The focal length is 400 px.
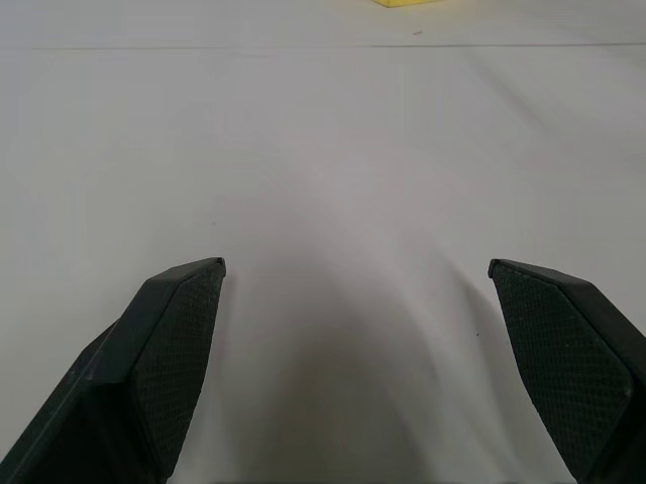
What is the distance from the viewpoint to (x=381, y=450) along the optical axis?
9.4cm

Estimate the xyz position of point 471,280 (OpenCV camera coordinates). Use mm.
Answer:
(48, 12, 129)

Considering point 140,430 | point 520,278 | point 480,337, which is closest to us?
point 140,430

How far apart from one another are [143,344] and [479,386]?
0.281 ft

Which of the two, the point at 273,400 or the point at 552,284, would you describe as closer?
the point at 552,284

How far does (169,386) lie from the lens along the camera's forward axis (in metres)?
0.07

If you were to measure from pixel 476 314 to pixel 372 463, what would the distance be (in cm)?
5.4

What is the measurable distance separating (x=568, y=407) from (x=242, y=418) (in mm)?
68

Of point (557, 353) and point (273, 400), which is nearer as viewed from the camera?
point (557, 353)

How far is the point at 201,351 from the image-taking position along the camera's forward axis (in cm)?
8.2

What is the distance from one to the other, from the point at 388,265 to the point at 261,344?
4.8cm

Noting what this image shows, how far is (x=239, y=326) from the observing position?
111mm

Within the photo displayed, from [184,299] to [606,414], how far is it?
2.88 inches

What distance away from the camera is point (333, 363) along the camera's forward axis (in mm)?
107

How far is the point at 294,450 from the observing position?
91 mm

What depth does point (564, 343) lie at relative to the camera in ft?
0.23

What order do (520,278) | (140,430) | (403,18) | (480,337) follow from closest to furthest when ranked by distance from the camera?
(140,430) → (520,278) → (480,337) → (403,18)

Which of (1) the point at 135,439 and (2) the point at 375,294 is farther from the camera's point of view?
(2) the point at 375,294

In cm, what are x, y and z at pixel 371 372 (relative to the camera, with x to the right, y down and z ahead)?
(1.3, 3.5, 10.6)

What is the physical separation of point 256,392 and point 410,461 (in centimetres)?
4.0

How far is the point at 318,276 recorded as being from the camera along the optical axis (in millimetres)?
126

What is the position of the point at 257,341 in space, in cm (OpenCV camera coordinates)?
(-1.8, 2.7, 10.8)

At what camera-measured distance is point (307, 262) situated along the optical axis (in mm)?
129
